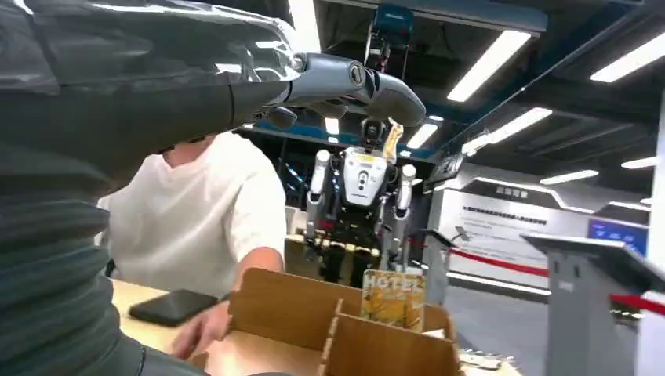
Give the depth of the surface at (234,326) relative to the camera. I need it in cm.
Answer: The depth is 29.7 centimetres.
